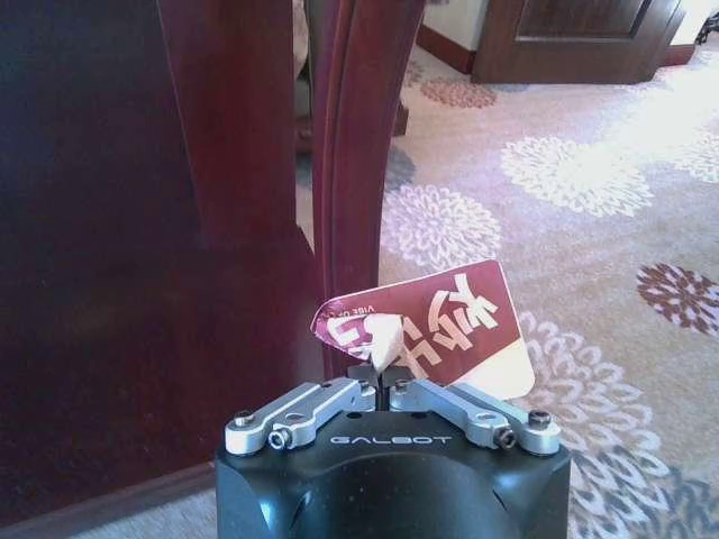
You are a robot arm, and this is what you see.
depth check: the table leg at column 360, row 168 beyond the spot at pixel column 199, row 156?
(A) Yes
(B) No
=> (B) No
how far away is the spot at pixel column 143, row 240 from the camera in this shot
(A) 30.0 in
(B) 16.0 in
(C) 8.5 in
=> (A) 30.0 in
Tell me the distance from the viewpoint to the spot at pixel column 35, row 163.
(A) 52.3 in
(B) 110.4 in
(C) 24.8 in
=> (C) 24.8 in
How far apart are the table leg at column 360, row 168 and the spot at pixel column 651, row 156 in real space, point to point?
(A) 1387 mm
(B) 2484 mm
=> (A) 1387 mm
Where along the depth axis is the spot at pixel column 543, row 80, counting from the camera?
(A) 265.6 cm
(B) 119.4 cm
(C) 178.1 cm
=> (C) 178.1 cm
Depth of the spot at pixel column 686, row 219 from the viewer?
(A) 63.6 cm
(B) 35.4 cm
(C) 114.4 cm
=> (C) 114.4 cm
